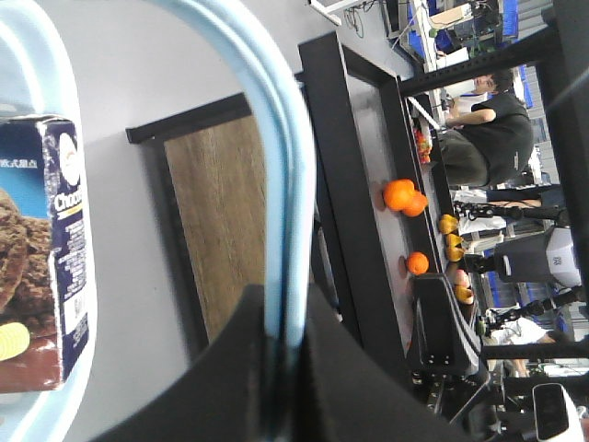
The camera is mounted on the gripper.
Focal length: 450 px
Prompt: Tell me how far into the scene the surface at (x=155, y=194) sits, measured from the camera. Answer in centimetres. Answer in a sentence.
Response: The surface at (x=155, y=194) has a depth from the camera of 141.2 centimetres.

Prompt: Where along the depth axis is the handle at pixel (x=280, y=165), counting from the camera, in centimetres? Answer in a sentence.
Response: The handle at pixel (x=280, y=165) sits 8.7 centimetres from the camera.

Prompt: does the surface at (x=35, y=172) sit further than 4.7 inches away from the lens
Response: Yes.

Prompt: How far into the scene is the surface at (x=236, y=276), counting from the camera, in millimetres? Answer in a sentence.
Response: The distance from the camera to the surface at (x=236, y=276) is 1299 millimetres.

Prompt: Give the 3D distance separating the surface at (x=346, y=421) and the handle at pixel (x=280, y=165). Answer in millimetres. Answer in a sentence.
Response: From the surface at (x=346, y=421) to the handle at pixel (x=280, y=165) it is 45 millimetres.

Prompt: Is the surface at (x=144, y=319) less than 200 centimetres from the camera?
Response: Yes.

